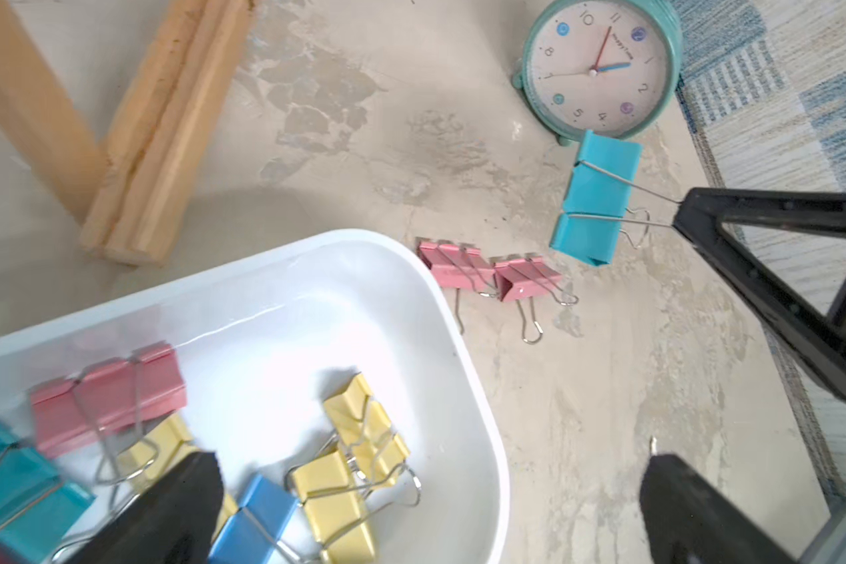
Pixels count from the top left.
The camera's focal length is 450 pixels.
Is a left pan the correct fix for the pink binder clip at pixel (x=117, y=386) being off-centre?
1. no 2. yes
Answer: 2.
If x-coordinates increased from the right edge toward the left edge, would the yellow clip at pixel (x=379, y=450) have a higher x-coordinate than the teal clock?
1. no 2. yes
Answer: 2.
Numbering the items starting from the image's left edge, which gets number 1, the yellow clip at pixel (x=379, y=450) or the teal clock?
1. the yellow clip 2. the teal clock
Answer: 1.
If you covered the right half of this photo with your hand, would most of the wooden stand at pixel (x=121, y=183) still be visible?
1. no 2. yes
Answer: 2.
